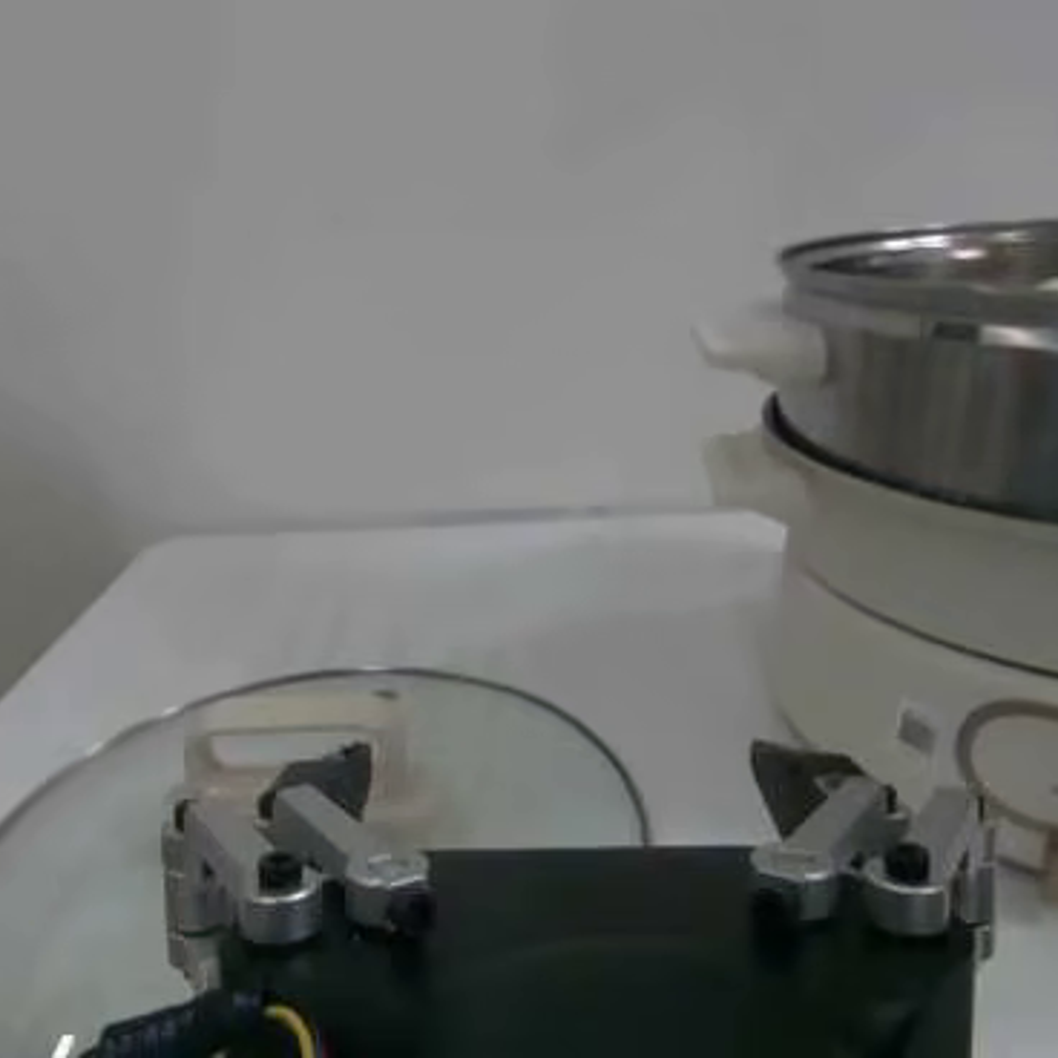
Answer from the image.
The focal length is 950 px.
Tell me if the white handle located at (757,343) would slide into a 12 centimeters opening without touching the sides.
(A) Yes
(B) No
(A)
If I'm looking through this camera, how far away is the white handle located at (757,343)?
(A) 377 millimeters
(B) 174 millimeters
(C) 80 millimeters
(A)
